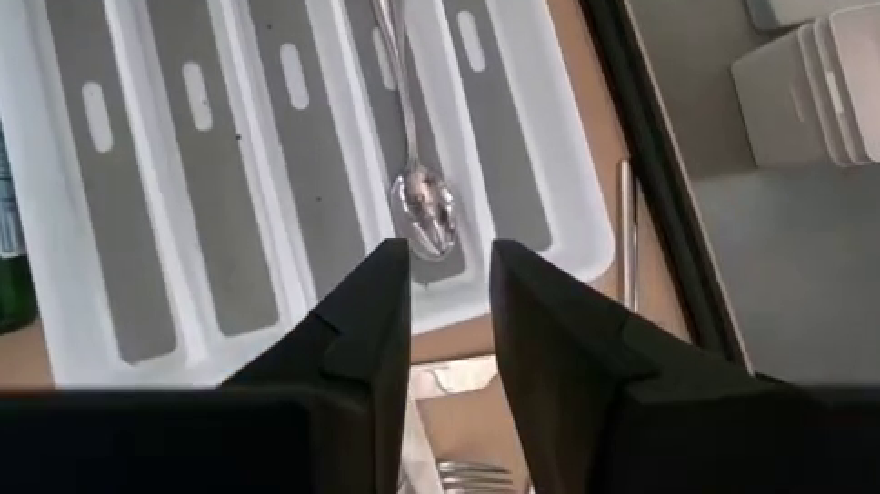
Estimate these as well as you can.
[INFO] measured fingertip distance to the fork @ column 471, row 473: 31.1 centimeters
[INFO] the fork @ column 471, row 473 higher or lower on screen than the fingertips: lower
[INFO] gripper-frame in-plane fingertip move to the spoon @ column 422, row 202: 0.8 centimeters right; 8.6 centimeters down
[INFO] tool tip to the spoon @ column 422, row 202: 24.4 centimeters
